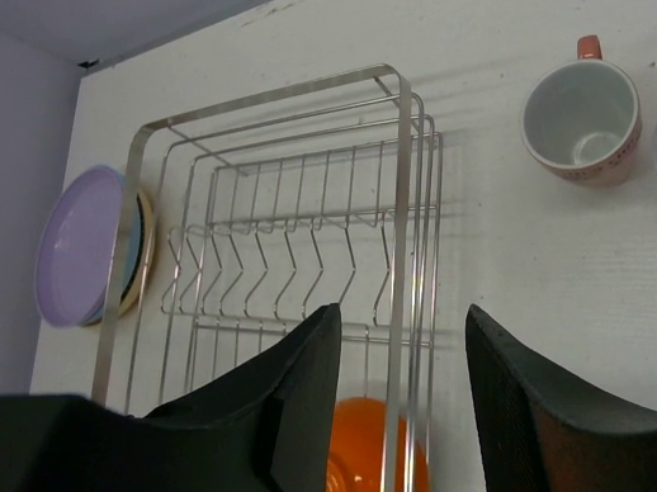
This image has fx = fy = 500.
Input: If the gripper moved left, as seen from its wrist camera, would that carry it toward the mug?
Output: no
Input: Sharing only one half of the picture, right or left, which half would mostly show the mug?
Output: right
